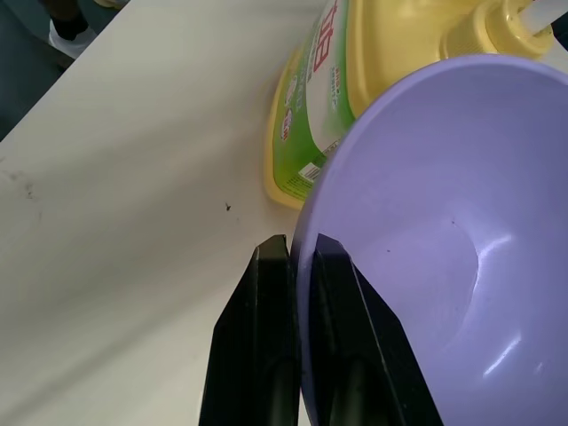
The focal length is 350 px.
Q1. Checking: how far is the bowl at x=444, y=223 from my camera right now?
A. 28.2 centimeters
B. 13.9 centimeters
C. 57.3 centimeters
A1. B.

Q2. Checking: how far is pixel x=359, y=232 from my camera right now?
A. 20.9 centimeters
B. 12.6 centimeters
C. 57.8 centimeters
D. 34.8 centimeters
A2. B.

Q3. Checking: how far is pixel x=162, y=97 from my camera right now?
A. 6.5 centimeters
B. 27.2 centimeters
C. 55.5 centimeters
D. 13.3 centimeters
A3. B.

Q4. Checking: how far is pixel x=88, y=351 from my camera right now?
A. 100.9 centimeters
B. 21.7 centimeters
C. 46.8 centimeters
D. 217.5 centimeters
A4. B.

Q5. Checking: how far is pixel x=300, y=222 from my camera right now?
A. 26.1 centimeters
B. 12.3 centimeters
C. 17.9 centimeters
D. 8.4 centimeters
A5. D.

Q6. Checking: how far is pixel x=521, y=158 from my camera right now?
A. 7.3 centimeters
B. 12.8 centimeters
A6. B.

